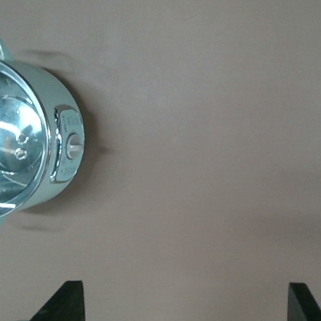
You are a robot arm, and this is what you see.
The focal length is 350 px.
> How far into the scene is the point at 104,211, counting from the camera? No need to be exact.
approximately 65 centimetres
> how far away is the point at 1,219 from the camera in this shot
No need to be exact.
approximately 56 centimetres
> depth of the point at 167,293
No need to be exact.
approximately 64 centimetres
